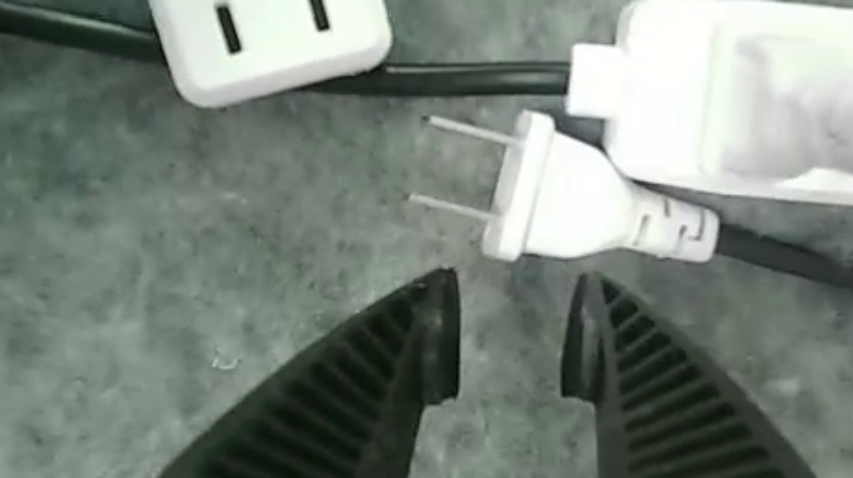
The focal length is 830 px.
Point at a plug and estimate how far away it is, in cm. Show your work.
Position in the image: (564, 202)
Edges: (564, 136), (564, 258)
Span in the image = 258 - 136 = 122 px
Real span: about 1.9 cm
Distance = focal length * real span / span in the image = 830 * 1.9 / 122 = 12.9 cm
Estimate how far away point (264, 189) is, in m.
0.139
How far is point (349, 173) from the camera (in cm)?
13.9
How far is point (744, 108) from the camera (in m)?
0.116
